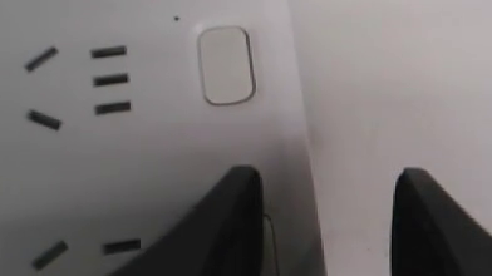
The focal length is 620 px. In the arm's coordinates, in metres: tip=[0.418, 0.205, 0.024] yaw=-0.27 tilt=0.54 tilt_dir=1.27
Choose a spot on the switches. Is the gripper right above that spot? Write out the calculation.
Switches: pixel (271, 251)
Spot straight below the gripper: (323, 238)
Gap right in the picture ~ -0.011 m
Gap up in the picture ~ -0.003 m
Picture right, in the arm's axes = (cos(yaw), sin(yaw)) = (cos(-0.27), sin(-0.27)) = (0.964, -0.267)
Picture up, in the arm's axes = (-sin(yaw), cos(yaw)) = (0.267, 0.964)
Move = gap right * picture right + gap up * picture up = -0.011 * (0.964, -0.267) + (-0.003) * (0.267, 0.964) = (-0.011, 0.000) m
Goal = tip + move = (0.418, 0.205) + (-0.011, 0.000) = (0.407, 0.205) m
Length of the move = sqrt((-0.011)**2 + 0.000**2) = 0.011 m
Lined up (within 0.02 m)? 0.011 < 0.02, so yes
